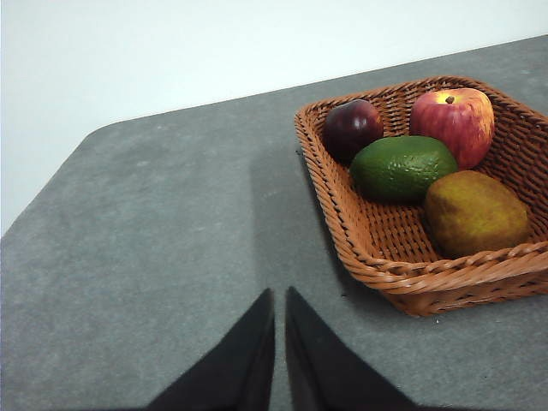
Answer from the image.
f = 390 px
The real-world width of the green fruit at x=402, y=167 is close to 0.056m.
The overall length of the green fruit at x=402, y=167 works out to 0.087m.
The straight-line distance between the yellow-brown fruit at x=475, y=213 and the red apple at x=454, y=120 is 0.113m.
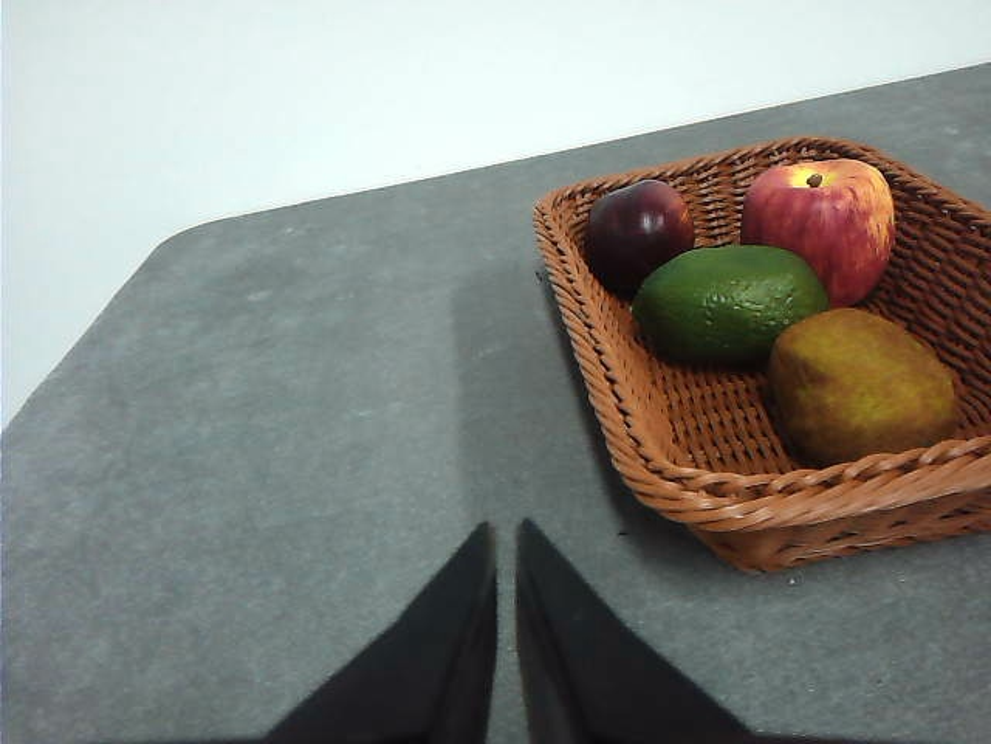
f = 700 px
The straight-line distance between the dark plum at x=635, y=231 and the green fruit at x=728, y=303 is 0.090m.
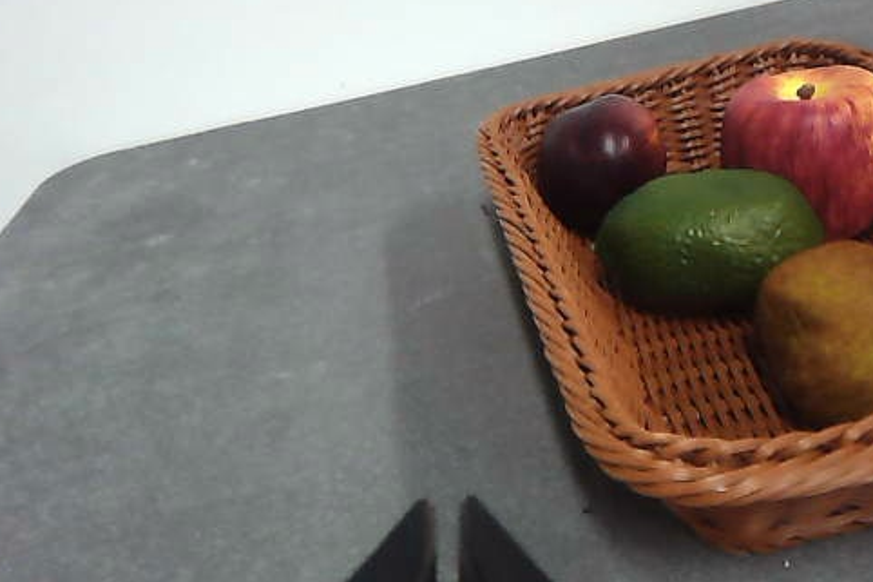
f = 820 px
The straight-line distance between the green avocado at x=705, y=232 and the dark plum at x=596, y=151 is 0.090m.
